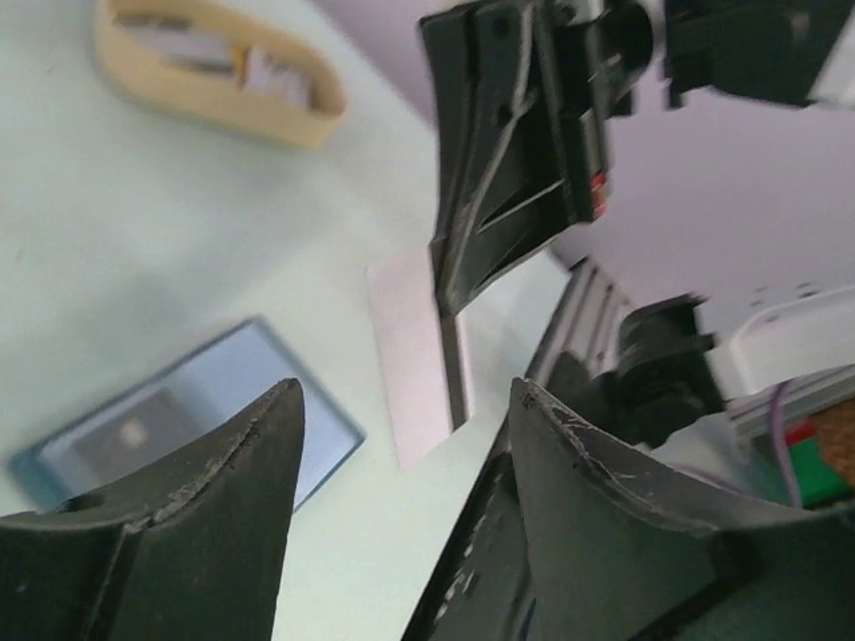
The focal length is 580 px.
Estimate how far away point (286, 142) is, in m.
0.462
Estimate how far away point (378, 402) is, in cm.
39.1
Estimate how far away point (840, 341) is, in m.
0.355
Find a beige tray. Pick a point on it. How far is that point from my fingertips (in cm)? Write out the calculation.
Where the fingertips would meet: pixel (405, 391), depth ≈ 14.9 cm
Beige tray: pixel (174, 87), depth ≈ 39.2 cm
Ahead = object depth - fingertip depth = 39.2 - 14.9 = 24.3 cm
Right of the fingertips ≈ -16.2 cm
Down from the fingertips ≈ -18.0 cm
Distance = √(ahead² + right² + down²) = √(24.3² + (-16.2)² + (-18.0)²) = 34.3 cm
